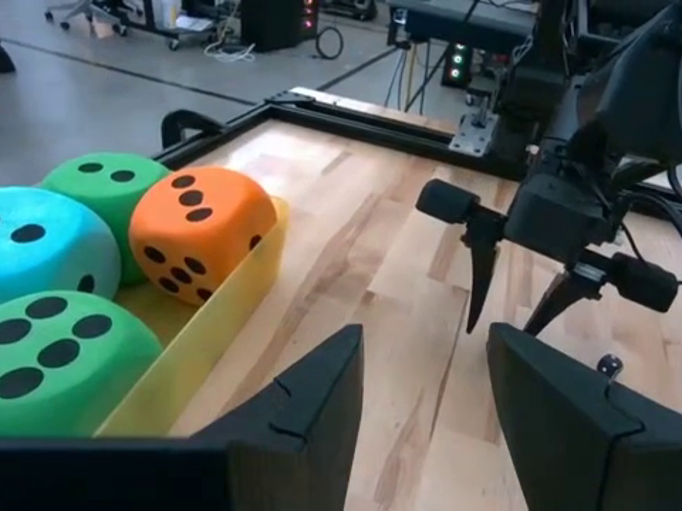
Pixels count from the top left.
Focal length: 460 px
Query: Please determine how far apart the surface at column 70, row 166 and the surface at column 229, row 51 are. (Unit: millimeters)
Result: 4562 millimeters
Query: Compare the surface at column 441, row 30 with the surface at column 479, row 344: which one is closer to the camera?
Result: The surface at column 479, row 344
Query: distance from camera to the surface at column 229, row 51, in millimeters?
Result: 4456 millimeters
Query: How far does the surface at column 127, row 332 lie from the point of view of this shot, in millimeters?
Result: 242 millimeters
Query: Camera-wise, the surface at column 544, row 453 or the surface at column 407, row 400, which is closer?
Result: The surface at column 544, row 453
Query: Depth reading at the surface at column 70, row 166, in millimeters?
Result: 370 millimeters
